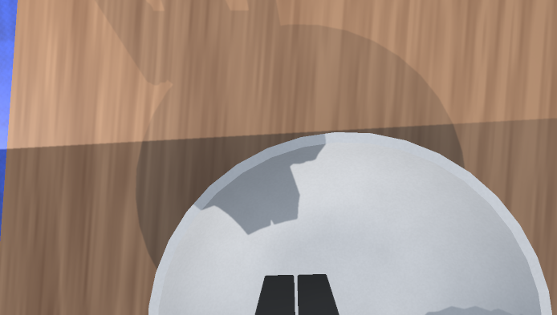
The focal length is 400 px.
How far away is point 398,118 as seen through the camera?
5.74 inches

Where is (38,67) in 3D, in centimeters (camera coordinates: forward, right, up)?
(15.4, -9.0, 3.4)

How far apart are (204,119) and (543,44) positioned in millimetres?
126

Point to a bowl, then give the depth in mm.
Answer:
(369, 239), 143 mm

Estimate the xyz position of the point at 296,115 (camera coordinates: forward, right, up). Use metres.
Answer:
(0.148, 0.007, 0.015)

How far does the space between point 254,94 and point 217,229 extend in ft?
0.166

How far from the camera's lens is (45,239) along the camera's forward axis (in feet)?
0.508

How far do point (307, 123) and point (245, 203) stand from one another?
0.038 m

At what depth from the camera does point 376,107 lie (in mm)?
146

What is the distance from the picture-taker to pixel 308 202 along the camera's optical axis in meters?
0.141

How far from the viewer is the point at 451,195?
125 mm

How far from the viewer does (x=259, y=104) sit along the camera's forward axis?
0.489 ft

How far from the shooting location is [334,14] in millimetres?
147

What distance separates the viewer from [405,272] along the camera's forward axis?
143mm

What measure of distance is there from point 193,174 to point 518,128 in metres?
0.119
